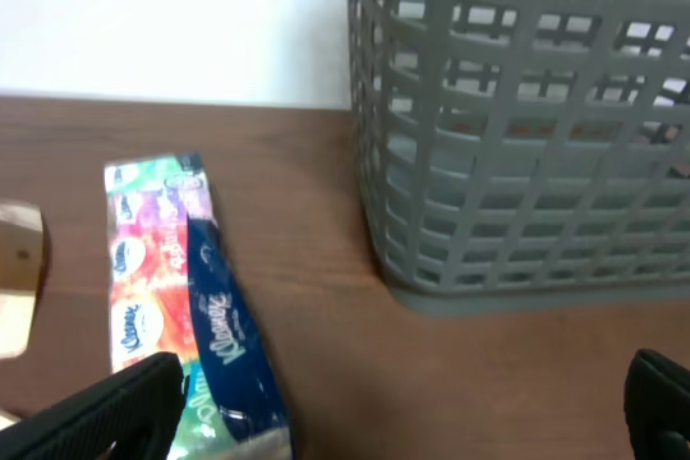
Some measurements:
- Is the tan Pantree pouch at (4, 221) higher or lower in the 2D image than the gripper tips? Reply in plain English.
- In the 2D image, the tan Pantree pouch at (4, 221) appears higher than the gripper tips.
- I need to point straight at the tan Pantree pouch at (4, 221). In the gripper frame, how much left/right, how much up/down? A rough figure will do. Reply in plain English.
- To center the tan Pantree pouch at (4, 221) on the tool axis, the gripper moves 28 cm to the left and 6 cm down.
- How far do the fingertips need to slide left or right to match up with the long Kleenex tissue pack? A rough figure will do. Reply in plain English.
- The arm's lateral step to align the jaws with the long Kleenex tissue pack is 11 cm to the left.
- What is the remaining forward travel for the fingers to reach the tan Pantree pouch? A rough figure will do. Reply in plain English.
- Projected onto the approach axis, the distance from the fingertips to the tan Pantree pouch comes to 21 cm.
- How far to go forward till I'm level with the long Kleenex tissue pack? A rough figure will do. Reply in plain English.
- The along-axis distance from the fingertips to the long Kleenex tissue pack works out to 11 cm.
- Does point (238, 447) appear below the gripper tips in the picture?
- Yes.
